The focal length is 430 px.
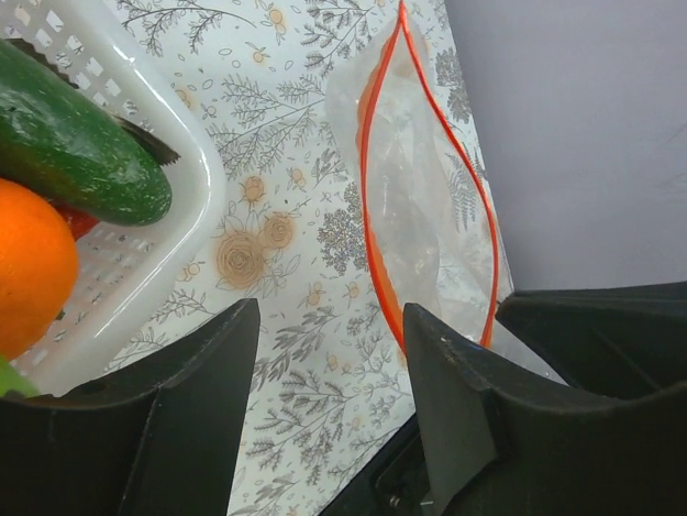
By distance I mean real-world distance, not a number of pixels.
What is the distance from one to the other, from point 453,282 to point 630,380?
0.343m

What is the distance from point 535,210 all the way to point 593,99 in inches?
5.90

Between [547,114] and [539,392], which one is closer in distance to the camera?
[539,392]

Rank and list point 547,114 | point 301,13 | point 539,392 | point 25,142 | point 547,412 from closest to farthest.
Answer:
1. point 547,412
2. point 539,392
3. point 25,142
4. point 301,13
5. point 547,114

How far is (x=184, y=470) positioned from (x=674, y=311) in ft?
0.564

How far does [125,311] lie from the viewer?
0.177 m

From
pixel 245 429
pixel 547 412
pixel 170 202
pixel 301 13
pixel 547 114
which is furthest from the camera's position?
pixel 547 114

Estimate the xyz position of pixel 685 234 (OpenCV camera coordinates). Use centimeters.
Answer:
(38.0, -2.6, 48.2)

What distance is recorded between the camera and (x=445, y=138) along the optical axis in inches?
19.94

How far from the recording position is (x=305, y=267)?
0.369 m

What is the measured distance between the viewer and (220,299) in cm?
31.7

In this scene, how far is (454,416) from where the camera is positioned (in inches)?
3.50

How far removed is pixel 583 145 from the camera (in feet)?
1.674

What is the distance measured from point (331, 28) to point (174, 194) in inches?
10.60

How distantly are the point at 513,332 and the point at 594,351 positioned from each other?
3.1cm

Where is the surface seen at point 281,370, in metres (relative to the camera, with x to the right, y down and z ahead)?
(-0.051, 0.092, 0.352)

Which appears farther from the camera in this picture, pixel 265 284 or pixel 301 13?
pixel 301 13

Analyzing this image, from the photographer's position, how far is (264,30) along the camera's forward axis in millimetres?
345

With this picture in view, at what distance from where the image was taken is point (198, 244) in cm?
20.0

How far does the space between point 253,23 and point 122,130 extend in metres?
0.206

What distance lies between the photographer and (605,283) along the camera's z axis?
0.567m

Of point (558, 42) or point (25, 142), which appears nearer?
point (25, 142)

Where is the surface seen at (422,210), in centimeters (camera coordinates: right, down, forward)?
(8.7, -5.2, 47.6)
